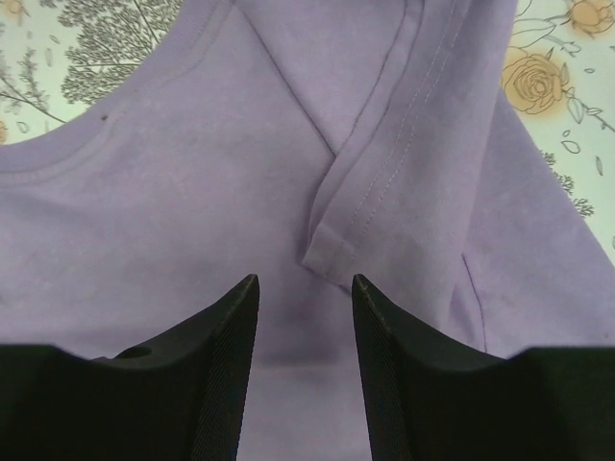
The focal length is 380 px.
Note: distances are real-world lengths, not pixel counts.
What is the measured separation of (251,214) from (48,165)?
0.112 m

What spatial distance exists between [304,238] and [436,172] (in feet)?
0.222

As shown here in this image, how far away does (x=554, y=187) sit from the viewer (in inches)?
6.74

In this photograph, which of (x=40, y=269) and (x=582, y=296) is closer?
(x=582, y=296)

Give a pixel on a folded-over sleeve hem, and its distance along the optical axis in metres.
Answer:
[370,203], 0.173 metres

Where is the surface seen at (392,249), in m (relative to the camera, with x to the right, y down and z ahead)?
(0.038, 0.007, 0.171)

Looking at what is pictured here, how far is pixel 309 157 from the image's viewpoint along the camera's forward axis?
18.2 centimetres

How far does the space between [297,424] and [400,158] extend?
13.7 cm

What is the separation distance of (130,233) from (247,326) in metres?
0.106

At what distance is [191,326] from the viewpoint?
3.65 inches

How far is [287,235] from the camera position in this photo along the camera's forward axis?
184mm

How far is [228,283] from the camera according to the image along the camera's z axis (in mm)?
187

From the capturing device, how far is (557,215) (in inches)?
6.74

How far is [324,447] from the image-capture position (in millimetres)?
183

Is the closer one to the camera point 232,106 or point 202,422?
point 202,422

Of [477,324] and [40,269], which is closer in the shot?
[477,324]

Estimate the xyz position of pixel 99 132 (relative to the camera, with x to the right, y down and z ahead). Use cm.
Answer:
(-10.7, -5.3, 19.2)

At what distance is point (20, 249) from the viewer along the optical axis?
19.8 centimetres
